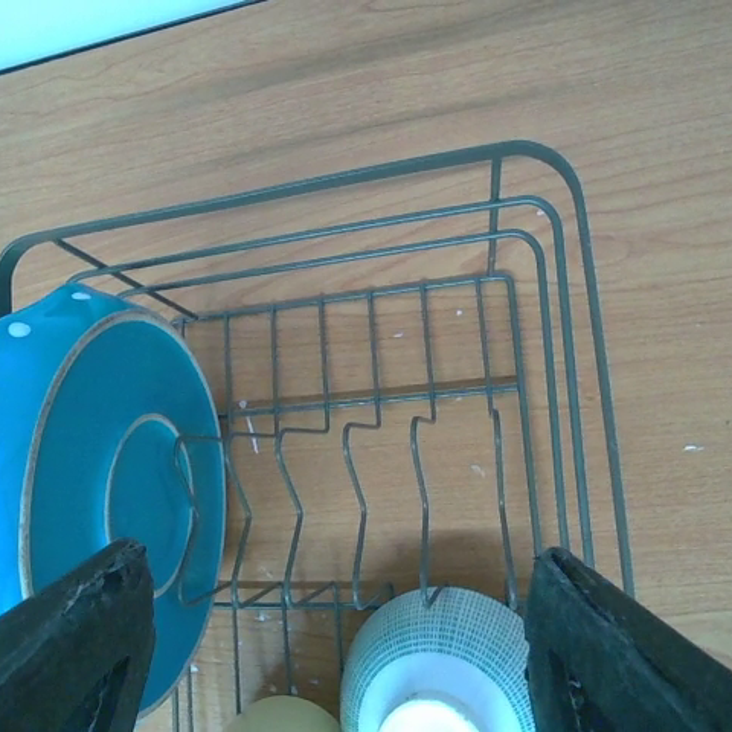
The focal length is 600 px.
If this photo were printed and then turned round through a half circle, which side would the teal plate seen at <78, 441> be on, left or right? right
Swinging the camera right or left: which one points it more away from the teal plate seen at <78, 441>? right
